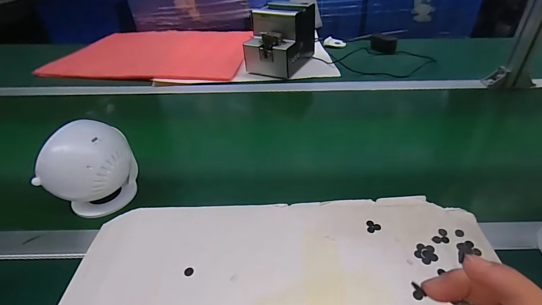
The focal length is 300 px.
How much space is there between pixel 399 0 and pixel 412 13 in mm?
70

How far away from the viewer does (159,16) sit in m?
1.09

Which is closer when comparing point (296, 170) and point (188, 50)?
point (188, 50)

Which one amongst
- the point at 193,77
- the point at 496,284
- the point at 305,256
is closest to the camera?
the point at 496,284

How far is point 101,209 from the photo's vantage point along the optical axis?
0.46 meters

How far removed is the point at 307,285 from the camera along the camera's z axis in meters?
0.34

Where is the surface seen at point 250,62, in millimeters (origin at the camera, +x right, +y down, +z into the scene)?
(-51, -236, 806)

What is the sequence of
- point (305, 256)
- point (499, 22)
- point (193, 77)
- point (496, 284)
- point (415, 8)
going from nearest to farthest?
point (496, 284)
point (305, 256)
point (193, 77)
point (415, 8)
point (499, 22)

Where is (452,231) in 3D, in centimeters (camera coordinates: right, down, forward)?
(23.5, 10.1, 37.6)

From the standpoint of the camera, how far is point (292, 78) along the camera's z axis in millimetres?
779

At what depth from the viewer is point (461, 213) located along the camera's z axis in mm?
394

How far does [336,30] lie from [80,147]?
963mm

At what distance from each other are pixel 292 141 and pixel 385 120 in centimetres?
39.2

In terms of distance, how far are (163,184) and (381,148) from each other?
2.884ft

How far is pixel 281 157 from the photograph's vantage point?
52.64 inches

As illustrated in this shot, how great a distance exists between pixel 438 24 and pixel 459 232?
3.218ft

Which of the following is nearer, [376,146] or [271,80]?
[271,80]

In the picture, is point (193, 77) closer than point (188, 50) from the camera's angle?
Yes

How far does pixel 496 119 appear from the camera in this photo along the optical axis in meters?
0.76

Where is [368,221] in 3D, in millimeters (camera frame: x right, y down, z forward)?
(130, 92, 398)

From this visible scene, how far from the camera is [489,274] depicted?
0.414 ft

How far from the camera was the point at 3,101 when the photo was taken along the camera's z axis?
1.47 meters

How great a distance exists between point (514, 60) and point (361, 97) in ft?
1.87
